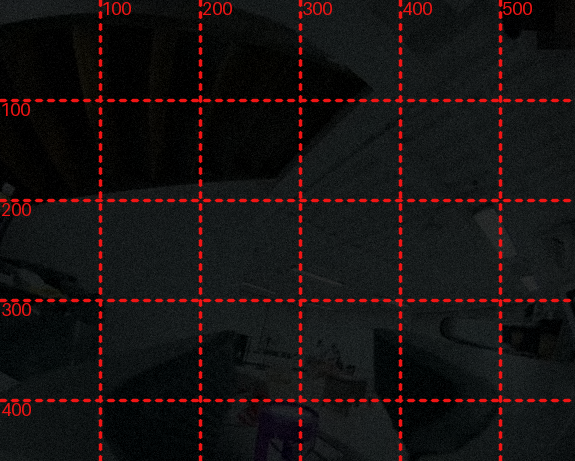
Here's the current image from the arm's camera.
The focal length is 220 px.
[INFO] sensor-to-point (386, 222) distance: 2.57 m
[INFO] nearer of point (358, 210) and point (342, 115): Point (342, 115)
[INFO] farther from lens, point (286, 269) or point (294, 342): Point (294, 342)
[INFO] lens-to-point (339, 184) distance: 2.19 m
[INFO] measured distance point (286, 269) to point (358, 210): 2.69 m
